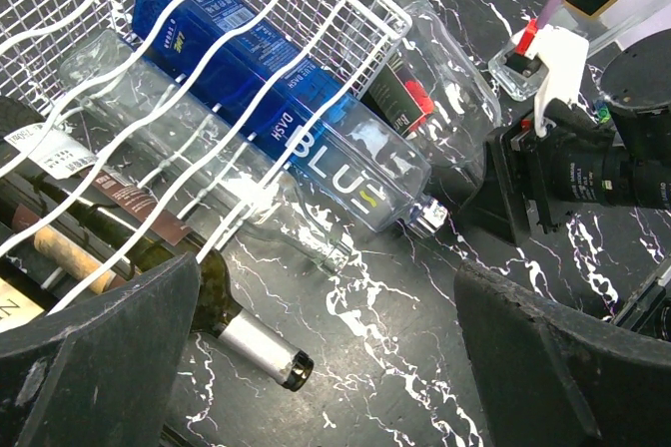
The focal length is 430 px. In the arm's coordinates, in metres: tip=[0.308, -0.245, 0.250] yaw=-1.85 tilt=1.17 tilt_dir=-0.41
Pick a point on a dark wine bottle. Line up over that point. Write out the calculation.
Dark wine bottle: at (6, 301)
Spot straight below the gripper: (244, 304)
Gap right in the image ≈ -0.149 m
Gap up in the image ≈ -0.006 m
Image right, in the arm's axes = (cos(yaw), sin(yaw)) = (cos(-1.85), sin(-1.85)) = (-0.276, -0.961)
Image up, in the arm's axes = (-sin(yaw), cos(yaw)) = (0.961, -0.276)
Move = gap right × image right + gap up × image up = -0.149 × (-0.276, -0.961) + (-0.006) × (0.961, -0.276) = (0.035, 0.145) m
Goal = tip + move = (0.308, -0.245) + (0.035, 0.145) = (0.343, -0.100) m
Length of the move = √(0.035² + 0.145²) = 0.149 m
Already lined up (within 0.02 m)? 0.149 ≥ 0.02, so no
